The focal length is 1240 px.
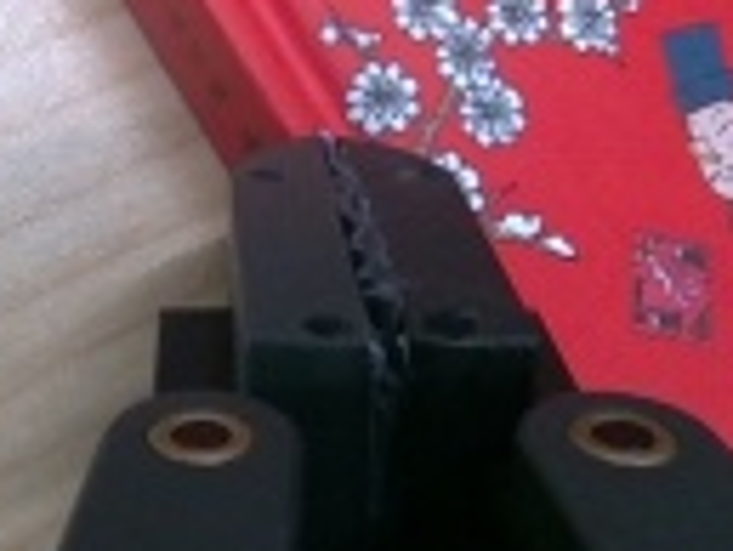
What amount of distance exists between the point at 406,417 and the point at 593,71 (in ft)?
0.171

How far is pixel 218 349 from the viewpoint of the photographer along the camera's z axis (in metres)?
0.083

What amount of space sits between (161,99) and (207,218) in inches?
0.45

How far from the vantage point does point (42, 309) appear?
0.100 m

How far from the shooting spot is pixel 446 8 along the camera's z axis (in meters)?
0.106

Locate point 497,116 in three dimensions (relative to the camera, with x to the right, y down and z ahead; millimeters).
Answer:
(11, -14, 106)

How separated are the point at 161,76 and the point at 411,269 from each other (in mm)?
40

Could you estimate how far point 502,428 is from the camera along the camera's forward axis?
0.072 metres

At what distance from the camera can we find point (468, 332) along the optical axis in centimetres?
7.3

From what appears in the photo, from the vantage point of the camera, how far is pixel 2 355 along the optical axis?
0.097 metres

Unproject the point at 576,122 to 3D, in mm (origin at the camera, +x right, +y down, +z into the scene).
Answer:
(18, -13, 110)

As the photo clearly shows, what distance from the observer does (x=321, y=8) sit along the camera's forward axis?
99 mm

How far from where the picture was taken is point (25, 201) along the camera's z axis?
0.100m

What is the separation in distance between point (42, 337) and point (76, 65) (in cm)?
2.4

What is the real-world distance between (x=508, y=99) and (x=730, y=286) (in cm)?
2.7

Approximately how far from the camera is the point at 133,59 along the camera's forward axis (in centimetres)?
10.7

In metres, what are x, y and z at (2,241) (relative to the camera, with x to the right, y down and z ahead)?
(-0.030, -0.003, 0.099)

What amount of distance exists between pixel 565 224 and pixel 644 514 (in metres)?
0.050
